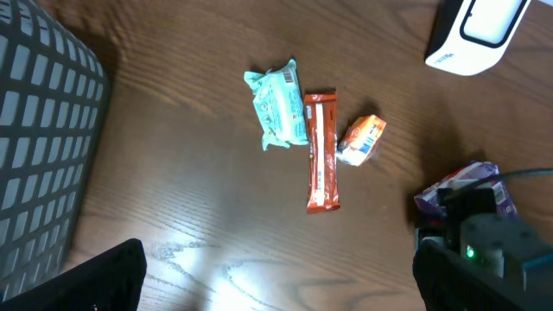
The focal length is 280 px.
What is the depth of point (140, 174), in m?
0.410
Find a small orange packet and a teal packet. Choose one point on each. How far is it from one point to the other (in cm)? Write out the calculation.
Small orange packet: pixel (321, 106), depth: about 41.1 cm
Teal packet: pixel (275, 86), depth: about 38.5 cm
Gap in the image plane: about 7.2 cm
Depth gap = 41.1 - 38.5 = 2.6 cm
Total distance = sqrt(gap in the image plane^2 + depth gap^2) = sqrt(7.2^2 + 2.6^2) = 7.7 cm
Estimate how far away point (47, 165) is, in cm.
28.0
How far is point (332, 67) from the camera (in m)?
0.432
